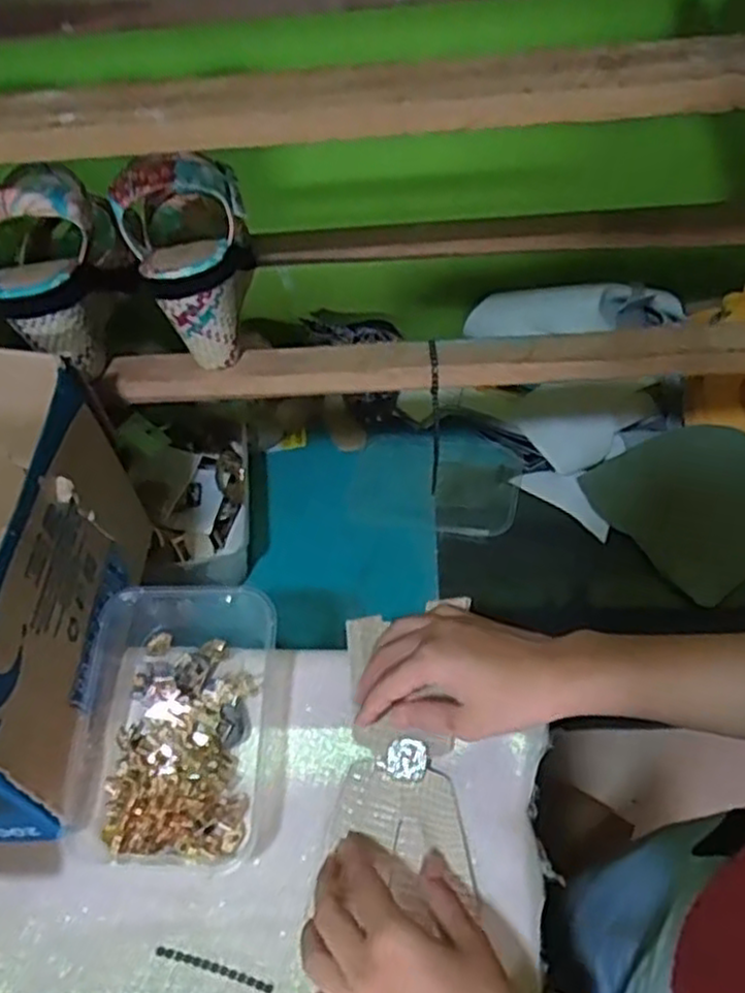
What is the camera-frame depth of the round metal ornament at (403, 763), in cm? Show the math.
Edges: (406, 737), (406, 782)
Actual span across the line of sight ≈ 2.9 cm
Span in pixels = 782 − 737 = 45 px
Focal length ≈ 760 px
Depth = focal length × actual span / span in pixels = 760 × 2.9 / 45 = 49.0 cm
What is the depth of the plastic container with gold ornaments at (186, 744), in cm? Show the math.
Edges: (172, 587), (172, 864)
Actual span across the line of sight ≈ 18.2 cm
Span in pixels = 864 − 587 = 277 px
Depth = focal length × actual span / span in pixels = 760 × 18.2 / 277 = 49.9 cm
